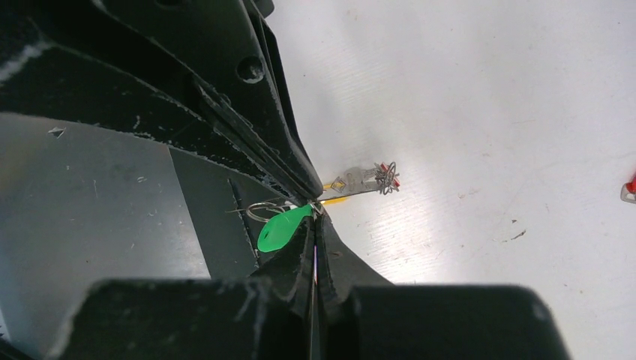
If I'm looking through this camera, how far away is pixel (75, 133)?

The camera is 0.431 metres from pixel (75, 133).

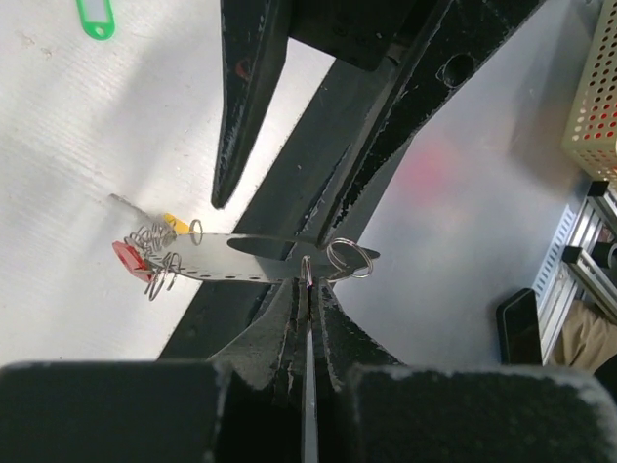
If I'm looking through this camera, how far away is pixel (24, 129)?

The camera is 0.297 metres from pixel (24, 129).

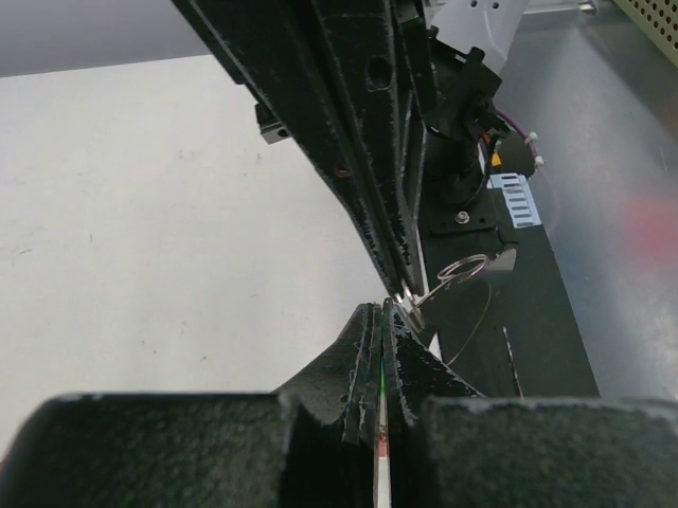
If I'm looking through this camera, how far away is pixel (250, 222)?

The camera is 0.500 metres from pixel (250, 222).

